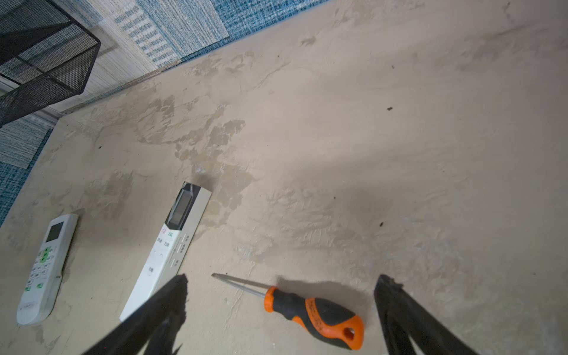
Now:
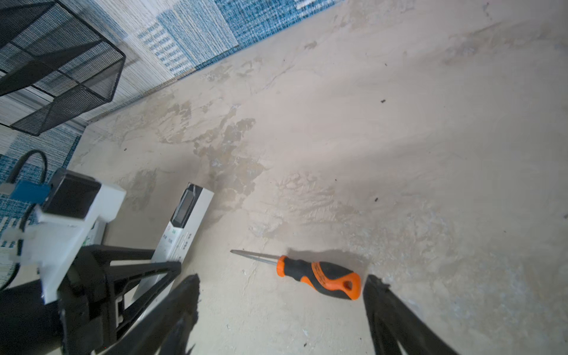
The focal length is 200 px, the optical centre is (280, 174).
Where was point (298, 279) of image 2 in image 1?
[289, 317]
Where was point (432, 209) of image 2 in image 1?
[446, 240]
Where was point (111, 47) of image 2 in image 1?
[82, 31]
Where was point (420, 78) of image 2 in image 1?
[432, 84]
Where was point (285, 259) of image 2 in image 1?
[274, 292]
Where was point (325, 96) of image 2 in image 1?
[324, 100]
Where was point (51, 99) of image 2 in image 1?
[16, 87]
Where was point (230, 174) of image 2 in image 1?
[215, 183]
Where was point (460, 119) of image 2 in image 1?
[478, 134]
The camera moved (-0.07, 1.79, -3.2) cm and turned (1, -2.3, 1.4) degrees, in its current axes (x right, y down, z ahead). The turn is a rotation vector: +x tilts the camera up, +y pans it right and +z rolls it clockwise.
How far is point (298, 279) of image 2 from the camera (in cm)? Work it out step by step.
Same point in image 1: (289, 317)
Lens distortion: small, but non-square pixels can throw off triangulation
Depth: about 19.3 cm
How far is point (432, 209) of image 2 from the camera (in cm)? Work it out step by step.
Same point in image 1: (446, 240)
Lens distortion: small
Corrected for the turn = (446, 240) rotated by (-1, 2.3, -1.4) degrees = (463, 242)
Shift in y = 242 - 209 = 33 px
Pixels from centre = 242 - 174 = 68 px
Depth = (focal length * move down - pixels from centre * move ahead) / shift = (200 * 1.79 - 68 * (-3.2)) / 33 = (358 - (-217.6)) / 33 = 575.6 / 33 = 17.4 cm
